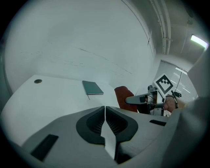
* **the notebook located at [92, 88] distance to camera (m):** 0.444
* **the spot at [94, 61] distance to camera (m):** 0.513
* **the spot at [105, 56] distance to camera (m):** 0.559
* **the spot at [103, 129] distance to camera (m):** 0.172
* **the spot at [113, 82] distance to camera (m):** 0.824
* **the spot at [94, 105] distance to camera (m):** 0.290
